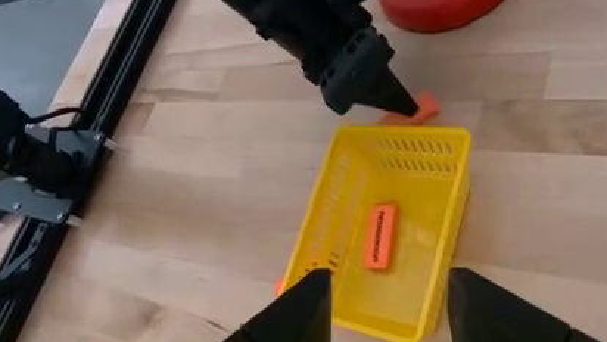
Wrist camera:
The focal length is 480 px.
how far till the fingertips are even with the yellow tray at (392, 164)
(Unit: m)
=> 0.295
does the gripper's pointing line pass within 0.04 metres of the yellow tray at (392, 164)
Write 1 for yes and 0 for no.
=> 0
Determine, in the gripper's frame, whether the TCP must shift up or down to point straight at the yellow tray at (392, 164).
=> down
